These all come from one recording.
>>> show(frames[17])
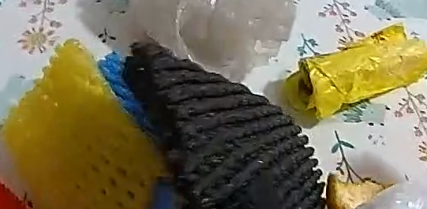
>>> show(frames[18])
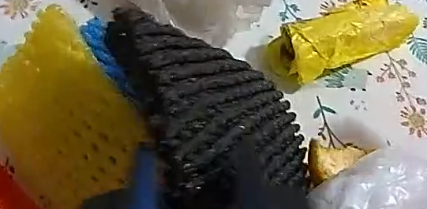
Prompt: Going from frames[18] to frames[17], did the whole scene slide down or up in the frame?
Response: Down.

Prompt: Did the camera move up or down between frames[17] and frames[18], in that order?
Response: Down.

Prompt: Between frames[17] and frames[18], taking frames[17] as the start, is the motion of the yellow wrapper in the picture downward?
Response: No.

